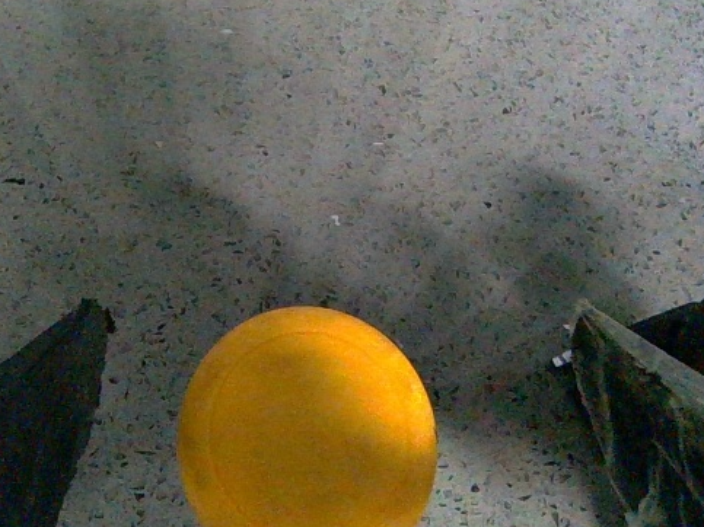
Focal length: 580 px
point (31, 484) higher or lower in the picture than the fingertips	lower
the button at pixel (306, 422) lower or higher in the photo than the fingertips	lower
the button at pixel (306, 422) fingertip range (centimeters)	2.5
